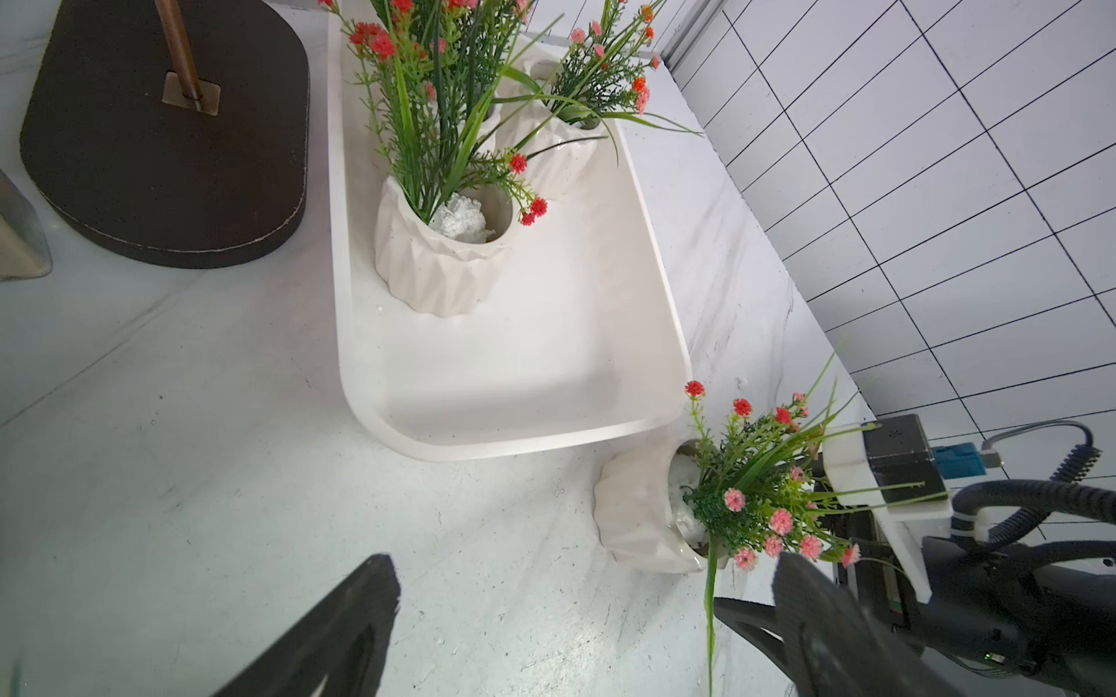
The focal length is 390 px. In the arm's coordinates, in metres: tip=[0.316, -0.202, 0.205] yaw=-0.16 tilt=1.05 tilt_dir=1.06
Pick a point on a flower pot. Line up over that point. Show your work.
Flower pot: at (439, 274)
Going straight down, the gripper lands at: (415, 569)
Error right in the picture ≈ -0.025 m (measured parallel to the ground, though from here the point appears right of the landing spot)
Error up in the picture ≈ 0.159 m
Picture right, in the arm's axes = (cos(yaw), sin(yaw)) = (cos(-0.16), sin(-0.16)) = (0.987, -0.159)
Picture up, in the arm's axes = (-sin(yaw), cos(yaw)) = (0.159, 0.987)
Move = error right × picture right + error up × picture up = -0.025 × (0.987, -0.159) + 0.159 × (0.159, 0.987) = (0.001, 0.161) m
New position = tip + move = (0.316, -0.202) + (0.001, 0.161) = (0.317, -0.041) m
Length of the move = √(0.001² + 0.161²) = 0.161 m
Lined up to begin with (within 0.02 m)? 0.161 ≥ 0.02, so no
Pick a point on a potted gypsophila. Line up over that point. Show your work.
Potted gypsophila: at (439, 216)
Going straight down, the gripper lands at: (415, 569)
Error right in the picture ≈ -0.033 m (measured parallel to the ground, though from here the point appears right of the landing spot)
Error up in the picture ≈ 0.192 m
Picture right, in the arm's axes = (cos(yaw), sin(yaw)) = (cos(-0.16), sin(-0.16)) = (0.987, -0.159)
Picture up, in the arm's axes = (-sin(yaw), cos(yaw)) = (0.159, 0.987)
Move = error right × picture right + error up × picture up = -0.033 × (0.987, -0.159) + 0.192 × (0.159, 0.987) = (-0.002, 0.195) m
New position = tip + move = (0.316, -0.202) + (-0.002, 0.195) = (0.314, -0.007) m
Length of the move = √((-0.002)² + 0.195²) = 0.195 m
Lined up to begin with (within 0.02 m)? 0.195 ≥ 0.02, so no
